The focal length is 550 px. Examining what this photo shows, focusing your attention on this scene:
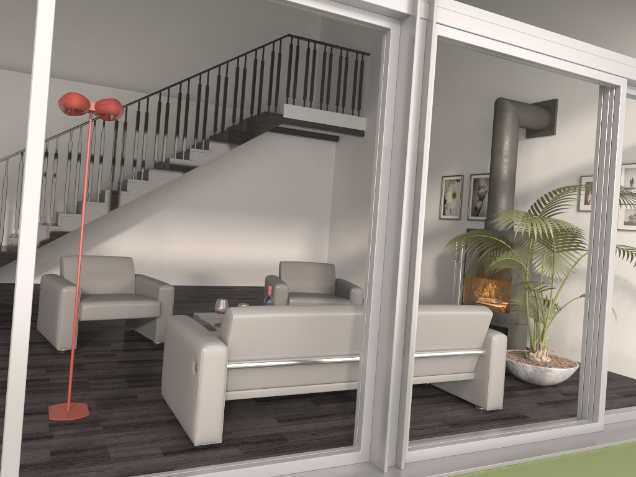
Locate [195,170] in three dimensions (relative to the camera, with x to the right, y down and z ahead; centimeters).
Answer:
(-201, -76, 900)

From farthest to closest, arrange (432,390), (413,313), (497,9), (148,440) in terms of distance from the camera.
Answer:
(497,9), (432,390), (148,440), (413,313)

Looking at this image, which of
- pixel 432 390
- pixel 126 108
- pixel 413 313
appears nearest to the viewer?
pixel 413 313

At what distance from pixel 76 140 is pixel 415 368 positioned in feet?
21.8

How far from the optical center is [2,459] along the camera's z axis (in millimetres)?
1935

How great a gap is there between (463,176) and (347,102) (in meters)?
3.51

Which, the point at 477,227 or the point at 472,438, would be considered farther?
the point at 477,227

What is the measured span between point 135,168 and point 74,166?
1.22 meters

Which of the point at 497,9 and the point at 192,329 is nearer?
the point at 192,329

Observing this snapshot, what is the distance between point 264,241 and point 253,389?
261 inches

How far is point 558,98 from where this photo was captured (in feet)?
19.2

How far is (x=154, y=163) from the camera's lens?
776 cm

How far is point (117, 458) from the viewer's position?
102 inches

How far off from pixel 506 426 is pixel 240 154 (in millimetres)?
6835

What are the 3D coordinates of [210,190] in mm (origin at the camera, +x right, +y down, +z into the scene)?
(-1776, -445, 9123)

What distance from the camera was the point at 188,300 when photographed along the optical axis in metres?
7.42

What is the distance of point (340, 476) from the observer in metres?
2.55

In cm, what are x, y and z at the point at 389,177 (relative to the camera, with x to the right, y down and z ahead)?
(35, -20, 274)

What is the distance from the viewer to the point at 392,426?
2687mm

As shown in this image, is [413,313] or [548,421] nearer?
[413,313]

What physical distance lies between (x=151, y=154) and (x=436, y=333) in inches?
254

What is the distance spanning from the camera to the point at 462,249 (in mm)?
6443

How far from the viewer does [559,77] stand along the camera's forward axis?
5.84 meters
